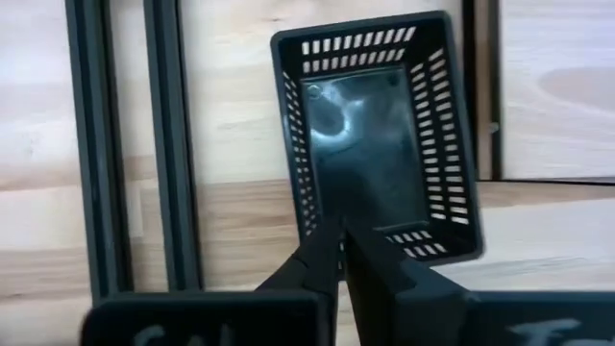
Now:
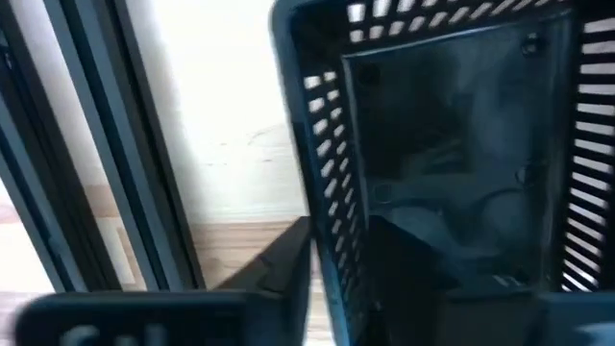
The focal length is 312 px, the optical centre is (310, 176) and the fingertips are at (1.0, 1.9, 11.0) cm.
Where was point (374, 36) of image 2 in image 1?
[315, 67]
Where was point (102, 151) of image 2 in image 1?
[157, 132]
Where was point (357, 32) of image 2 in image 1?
[307, 63]
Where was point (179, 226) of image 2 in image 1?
[192, 187]
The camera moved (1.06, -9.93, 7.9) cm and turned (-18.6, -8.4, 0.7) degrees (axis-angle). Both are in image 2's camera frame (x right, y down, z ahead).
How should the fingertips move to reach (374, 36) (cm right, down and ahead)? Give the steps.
In image 1: (315, 67)
Lens distortion: small
With the camera's turn undone = (315, 67) rotated by (18.6, 8.4, -0.7) degrees = (365, -70)
Parallax in y = -70 - 36 = -106 px
Pixels from centre = -70 - 176 = -246 px
Depth = (focal length × move down - pixels from centre × move ahead) / parallax = (312 × (-9.93) - (-246) × 7.9) / (-106) = (-3098.16 - (-1943.4)) / (-106) = -1154.76 / (-106) = 10.9 cm
Right of the camera = (x - centre x) × depth / focal length = (374 - 310) × 10.9 / 312 = 2.2 cm
Down from the camera = (y - centre y) × depth / focal length = (36 - 176) × 10.9 / 312 = -4.9 cm
Offset = (right, down, depth) - fingertips = (2.2, -4.9, 10.9) - (1.0, 1.9, 11.0) = (1.2, -6.8, -0.1) cm
Between the fingers? no
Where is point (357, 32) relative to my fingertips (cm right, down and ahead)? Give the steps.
In image 1: (307, 63)
Lens distortion: small
With the camera's turn undone = (307, 63) rotated by (18.6, 8.4, -0.7) degrees = (355, -75)
Parallax in y = -75 - 32 = -107 px
Pixels from centre = -75 - 176 = -251 px
Depth = (focal length × move down - pixels from centre × move ahead) / parallax = (312 × (-9.93) - (-251) × 7.9) / (-107) = (-3098.16 - (-1982.9)) / (-107) = -1115.26 / (-107) = 10.4 cm
Right of the camera = (x - centre x) × depth / focal length = (357 - 310) × 10.4 / 312 = 1.6 cm
Down from the camera = (y - centre y) × depth / focal length = (32 - 176) × 10.4 / 312 = -4.8 cm
Offset = (right, down, depth) - fingertips = (1.6, -4.8, 10.4) - (1.0, 1.9, 11.0) = (0.6, -6.7, -0.6) cm
Between the fingers? no
